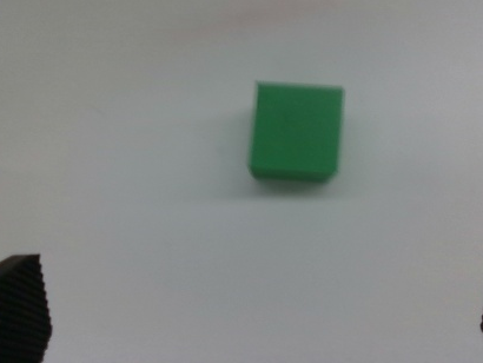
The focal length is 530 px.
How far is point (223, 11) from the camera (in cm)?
36.6
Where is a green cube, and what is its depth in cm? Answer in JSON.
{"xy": [297, 130], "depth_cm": 29.4}
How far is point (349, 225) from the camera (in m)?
0.34
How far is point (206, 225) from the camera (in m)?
0.34
